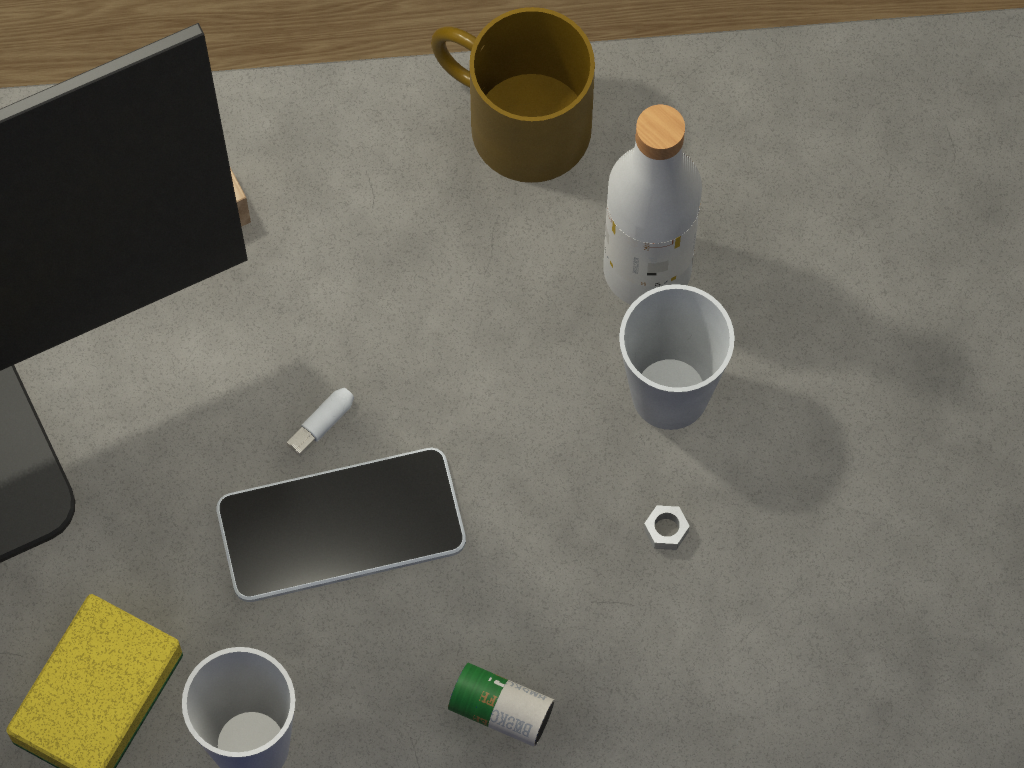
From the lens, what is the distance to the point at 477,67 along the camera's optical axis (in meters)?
2.344

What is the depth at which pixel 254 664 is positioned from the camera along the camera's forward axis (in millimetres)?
2181

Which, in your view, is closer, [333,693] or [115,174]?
[115,174]

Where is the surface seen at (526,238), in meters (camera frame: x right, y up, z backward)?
(0.010, 0.099, -2.378)

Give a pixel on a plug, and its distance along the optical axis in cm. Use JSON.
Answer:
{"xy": [321, 420], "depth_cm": 231.8}

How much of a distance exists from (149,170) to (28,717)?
1.277ft

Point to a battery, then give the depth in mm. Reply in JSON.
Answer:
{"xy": [501, 704], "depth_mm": 2233}

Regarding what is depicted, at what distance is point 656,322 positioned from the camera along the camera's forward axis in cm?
229.0

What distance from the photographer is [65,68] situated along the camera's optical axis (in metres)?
3.449

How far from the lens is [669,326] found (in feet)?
7.546

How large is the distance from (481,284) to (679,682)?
306mm

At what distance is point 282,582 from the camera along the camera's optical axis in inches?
90.01

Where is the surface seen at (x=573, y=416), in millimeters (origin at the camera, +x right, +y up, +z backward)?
(41, -22, -2334)

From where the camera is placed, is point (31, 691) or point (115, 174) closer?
point (115, 174)

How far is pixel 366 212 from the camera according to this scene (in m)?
2.385

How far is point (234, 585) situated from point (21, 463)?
0.165 m

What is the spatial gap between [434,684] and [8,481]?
1.026ft

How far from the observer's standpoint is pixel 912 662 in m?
2.276
